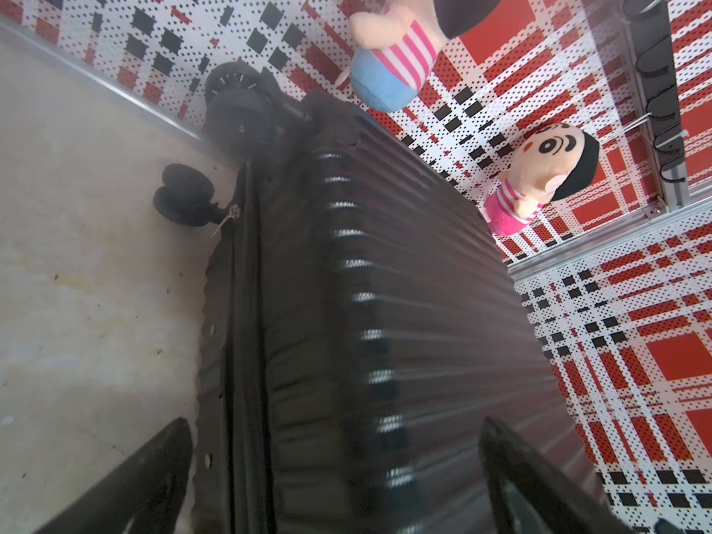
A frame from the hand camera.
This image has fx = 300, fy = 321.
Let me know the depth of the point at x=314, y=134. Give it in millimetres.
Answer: Estimated at 218 mm.
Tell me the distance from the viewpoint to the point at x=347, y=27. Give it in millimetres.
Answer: That's 355 mm.
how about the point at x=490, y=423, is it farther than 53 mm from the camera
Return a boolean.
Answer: true
